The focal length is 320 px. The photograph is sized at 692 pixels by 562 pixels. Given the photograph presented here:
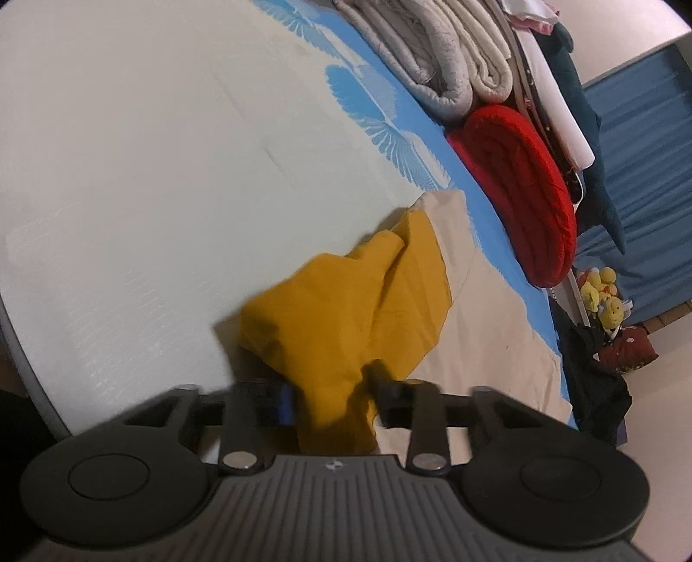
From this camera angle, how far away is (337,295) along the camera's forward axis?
143 mm

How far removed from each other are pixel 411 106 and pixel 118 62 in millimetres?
668

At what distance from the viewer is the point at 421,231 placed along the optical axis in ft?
0.740

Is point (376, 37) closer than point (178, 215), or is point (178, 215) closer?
point (178, 215)

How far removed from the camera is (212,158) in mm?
185

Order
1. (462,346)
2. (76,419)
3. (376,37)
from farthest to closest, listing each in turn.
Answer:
(376,37) > (462,346) > (76,419)

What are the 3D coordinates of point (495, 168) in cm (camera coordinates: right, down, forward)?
(44.3, -33.8, 78.6)

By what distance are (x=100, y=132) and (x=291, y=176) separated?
143 mm

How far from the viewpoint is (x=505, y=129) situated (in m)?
0.701

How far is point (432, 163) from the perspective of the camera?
55.7 centimetres

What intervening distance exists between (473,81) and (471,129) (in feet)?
0.495

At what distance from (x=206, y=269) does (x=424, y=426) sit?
0.416ft

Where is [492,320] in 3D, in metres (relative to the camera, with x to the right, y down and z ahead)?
(0.151, 0.031, 0.290)

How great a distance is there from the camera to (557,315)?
106.2cm

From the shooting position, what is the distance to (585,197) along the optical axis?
85.3cm

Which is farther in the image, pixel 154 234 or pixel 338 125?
pixel 338 125

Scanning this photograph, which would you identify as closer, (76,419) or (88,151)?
(76,419)

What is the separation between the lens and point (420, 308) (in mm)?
192

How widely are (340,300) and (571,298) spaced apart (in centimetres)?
158.3

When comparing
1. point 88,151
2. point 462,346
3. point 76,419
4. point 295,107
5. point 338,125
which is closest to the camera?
point 76,419

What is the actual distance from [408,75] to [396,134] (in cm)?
43.1

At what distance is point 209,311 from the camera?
0.147m

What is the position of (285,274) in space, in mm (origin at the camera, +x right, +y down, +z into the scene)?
(-31, -9, 192)
